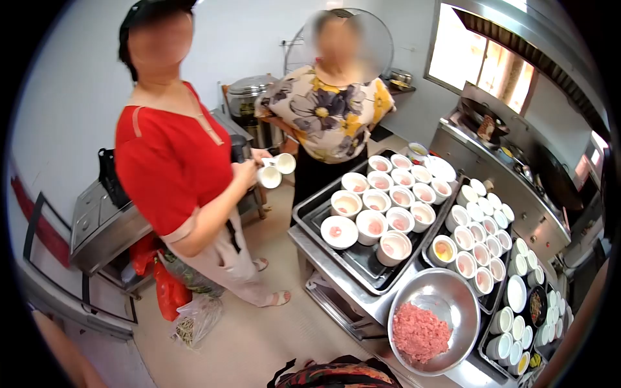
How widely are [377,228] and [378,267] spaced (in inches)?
4.89

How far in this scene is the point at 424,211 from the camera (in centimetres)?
62.4

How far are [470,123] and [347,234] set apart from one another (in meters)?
1.648

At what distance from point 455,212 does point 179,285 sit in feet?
4.914

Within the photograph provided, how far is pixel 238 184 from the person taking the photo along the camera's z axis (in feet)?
1.618

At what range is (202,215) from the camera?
0.383m

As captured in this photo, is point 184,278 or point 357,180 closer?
point 357,180

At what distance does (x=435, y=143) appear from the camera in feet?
4.811

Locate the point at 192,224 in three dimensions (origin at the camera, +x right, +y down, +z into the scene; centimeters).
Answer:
(-24.3, 6.4, 34.7)

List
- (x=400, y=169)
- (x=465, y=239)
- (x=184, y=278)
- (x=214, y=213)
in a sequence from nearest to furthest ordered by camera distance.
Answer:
(x=214, y=213) → (x=465, y=239) → (x=400, y=169) → (x=184, y=278)

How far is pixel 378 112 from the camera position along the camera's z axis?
31.43 inches

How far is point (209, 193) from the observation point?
0.415 metres

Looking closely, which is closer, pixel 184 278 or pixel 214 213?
pixel 214 213

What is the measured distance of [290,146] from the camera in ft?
5.163

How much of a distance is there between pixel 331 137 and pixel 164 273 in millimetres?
1284

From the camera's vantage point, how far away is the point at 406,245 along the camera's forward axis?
52.3cm

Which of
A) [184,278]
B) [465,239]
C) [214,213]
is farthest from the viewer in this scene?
[184,278]

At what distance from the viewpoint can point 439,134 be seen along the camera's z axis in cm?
138.8

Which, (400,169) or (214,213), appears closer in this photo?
(214,213)

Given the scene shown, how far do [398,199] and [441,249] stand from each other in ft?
0.803

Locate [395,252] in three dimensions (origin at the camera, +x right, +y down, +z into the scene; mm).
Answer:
(235, 169, 512)

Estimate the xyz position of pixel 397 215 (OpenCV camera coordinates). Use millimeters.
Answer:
(286, 77, 627)

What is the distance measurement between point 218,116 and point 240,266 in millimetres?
1182
